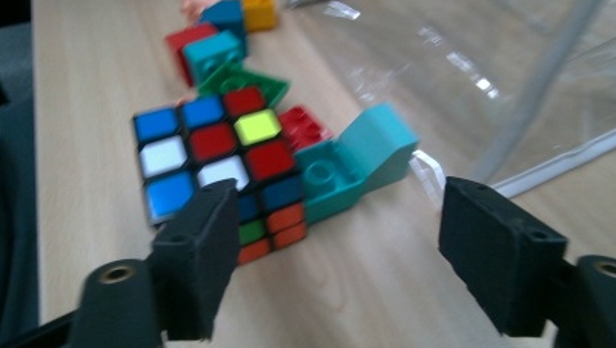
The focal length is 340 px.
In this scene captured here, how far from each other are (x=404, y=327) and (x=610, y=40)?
1.002 ft

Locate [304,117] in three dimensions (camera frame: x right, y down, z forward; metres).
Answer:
(-0.002, -0.033, 0.192)

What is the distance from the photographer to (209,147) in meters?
0.135

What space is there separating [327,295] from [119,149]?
0.152 m

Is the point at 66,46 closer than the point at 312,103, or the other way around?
the point at 312,103

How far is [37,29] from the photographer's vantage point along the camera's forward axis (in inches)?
11.17

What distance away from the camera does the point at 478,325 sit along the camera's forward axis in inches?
5.67

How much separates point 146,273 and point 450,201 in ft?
0.250

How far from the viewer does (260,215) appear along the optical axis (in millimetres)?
137

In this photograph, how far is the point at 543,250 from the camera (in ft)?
0.210

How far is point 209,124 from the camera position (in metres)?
0.142

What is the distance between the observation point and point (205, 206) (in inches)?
3.15

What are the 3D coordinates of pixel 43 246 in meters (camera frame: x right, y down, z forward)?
(-0.132, 0.036, 0.167)

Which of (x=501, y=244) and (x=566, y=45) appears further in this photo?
(x=566, y=45)

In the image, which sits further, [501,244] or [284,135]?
[284,135]

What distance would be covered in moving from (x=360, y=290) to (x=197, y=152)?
0.310ft

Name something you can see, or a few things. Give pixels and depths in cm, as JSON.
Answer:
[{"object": "teal brick", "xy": [355, 166], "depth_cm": 18.0}, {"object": "cube", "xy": [217, 157], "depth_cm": 13.3}]

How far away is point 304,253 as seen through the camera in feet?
0.538
